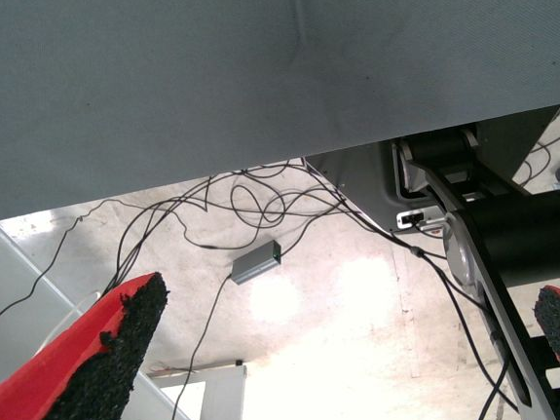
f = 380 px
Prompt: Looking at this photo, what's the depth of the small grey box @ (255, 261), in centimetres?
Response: Approx. 131.7 centimetres

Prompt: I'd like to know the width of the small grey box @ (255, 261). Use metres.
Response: Approx. 0.091 metres

